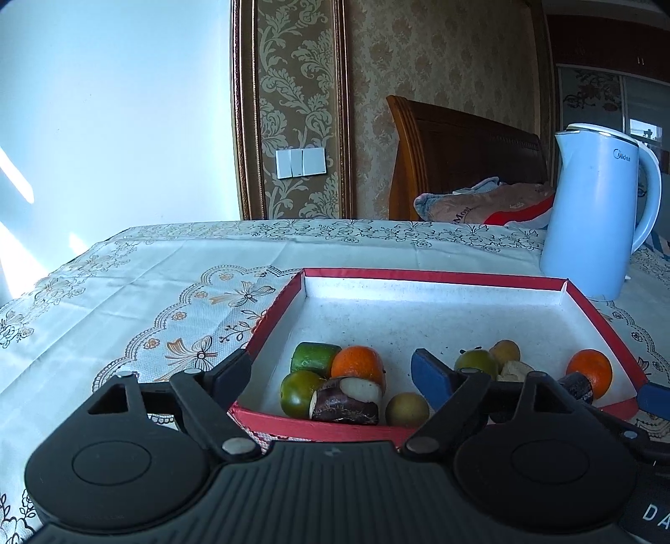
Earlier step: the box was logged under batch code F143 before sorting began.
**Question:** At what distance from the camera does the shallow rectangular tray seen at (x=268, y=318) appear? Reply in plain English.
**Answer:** The shallow rectangular tray seen at (x=268, y=318) sits about 26.0 centimeters away.

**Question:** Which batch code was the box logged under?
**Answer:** The box was logged under batch code F143.

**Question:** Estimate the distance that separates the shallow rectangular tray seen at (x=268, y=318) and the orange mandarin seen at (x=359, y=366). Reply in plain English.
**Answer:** 10.1 centimeters

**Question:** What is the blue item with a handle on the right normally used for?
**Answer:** It looks like an electric kettle or jug, which is normally used for heating or pouring water.

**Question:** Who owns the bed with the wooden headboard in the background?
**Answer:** The photo can't tell me who owns the bed.

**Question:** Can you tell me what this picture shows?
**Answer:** A dark gripper is in front of a shallow red-rimmed white box holding small fruit- and vegetable-like items on a patterned tablecloth, with a blue kettle-like jug to the right and a wooden headboard behind.

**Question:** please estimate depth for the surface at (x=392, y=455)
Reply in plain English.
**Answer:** Depth: 5.6 centimeters.

